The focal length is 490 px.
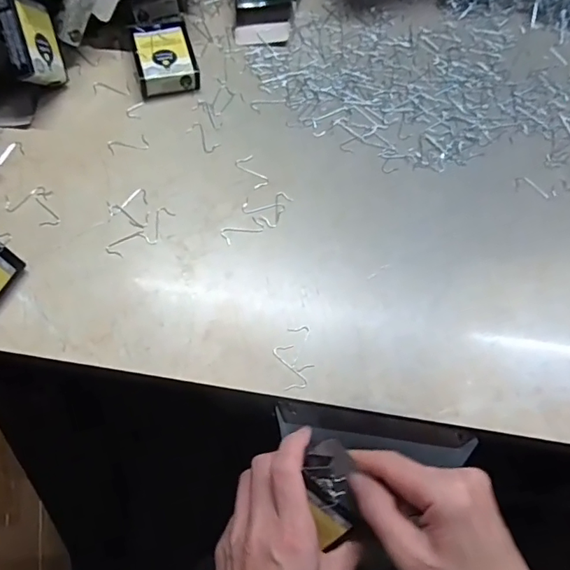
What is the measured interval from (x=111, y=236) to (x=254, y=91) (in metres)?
0.20

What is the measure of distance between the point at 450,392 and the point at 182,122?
32.9 centimetres

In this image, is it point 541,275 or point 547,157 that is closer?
point 541,275

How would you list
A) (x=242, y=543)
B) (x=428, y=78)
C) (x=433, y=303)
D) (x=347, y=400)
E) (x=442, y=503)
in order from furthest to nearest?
(x=428, y=78)
(x=433, y=303)
(x=347, y=400)
(x=242, y=543)
(x=442, y=503)

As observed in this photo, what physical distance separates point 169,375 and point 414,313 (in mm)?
194

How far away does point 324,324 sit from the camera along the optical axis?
38.0cm

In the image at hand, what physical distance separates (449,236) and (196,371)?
0.24 meters

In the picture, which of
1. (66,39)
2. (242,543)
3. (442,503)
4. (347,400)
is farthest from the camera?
(66,39)

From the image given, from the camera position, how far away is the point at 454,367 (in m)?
0.37

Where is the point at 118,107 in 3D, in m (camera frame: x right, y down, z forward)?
(-0.157, -0.164, 0.461)

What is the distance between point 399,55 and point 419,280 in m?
0.25

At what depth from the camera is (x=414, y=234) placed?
422mm

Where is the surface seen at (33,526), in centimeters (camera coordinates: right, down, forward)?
(-24.9, 23.9, 44.6)

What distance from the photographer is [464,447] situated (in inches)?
14.34

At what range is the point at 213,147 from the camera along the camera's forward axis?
448 mm

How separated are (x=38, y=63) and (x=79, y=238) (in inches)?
6.20

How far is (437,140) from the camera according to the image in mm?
469

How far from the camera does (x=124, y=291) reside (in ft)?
1.25

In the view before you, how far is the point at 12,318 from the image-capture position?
1.178ft

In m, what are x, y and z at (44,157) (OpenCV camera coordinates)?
(-0.214, -0.112, 0.430)

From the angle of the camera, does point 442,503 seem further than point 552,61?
No

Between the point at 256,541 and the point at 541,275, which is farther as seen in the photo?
the point at 541,275

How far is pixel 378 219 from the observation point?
0.43 m
